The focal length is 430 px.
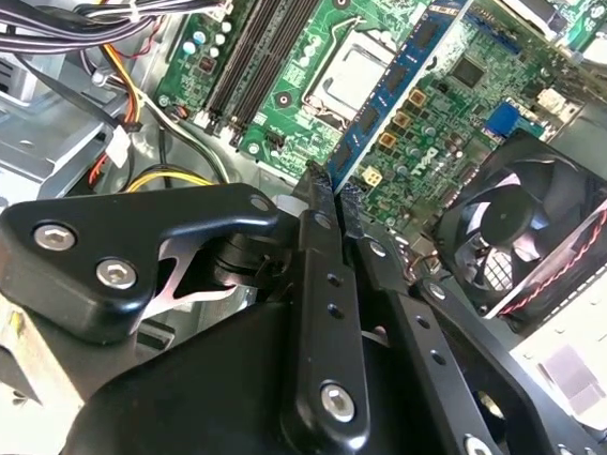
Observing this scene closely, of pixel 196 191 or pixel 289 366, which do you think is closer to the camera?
pixel 289 366

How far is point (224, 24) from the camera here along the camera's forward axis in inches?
10.45

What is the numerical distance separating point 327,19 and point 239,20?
5.8 cm

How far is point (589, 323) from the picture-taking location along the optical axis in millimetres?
218

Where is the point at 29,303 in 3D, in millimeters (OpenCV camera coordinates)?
(-46, 13, 70)

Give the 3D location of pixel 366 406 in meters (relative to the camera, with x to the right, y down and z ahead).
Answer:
(0.010, 0.028, 0.066)

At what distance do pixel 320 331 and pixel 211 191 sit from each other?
0.050 m

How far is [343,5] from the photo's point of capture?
0.275m

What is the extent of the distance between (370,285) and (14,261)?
0.076 meters

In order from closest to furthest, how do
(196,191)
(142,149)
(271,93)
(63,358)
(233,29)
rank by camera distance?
(63,358)
(196,191)
(233,29)
(271,93)
(142,149)

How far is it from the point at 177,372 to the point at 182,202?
45mm

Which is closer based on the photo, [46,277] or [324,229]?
[46,277]

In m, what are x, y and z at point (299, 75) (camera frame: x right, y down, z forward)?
(-0.003, -0.106, 0.295)

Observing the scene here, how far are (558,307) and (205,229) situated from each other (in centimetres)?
20.0

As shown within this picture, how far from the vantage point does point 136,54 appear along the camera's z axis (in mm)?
287

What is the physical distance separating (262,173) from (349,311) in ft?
0.854

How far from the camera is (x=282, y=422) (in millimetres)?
63

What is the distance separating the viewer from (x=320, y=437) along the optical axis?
5.8cm

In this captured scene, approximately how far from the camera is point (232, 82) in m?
0.289

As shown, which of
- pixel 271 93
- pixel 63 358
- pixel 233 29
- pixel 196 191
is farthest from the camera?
pixel 271 93

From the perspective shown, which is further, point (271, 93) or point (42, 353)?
point (271, 93)

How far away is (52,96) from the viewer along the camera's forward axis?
22.8cm

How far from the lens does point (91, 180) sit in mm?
281
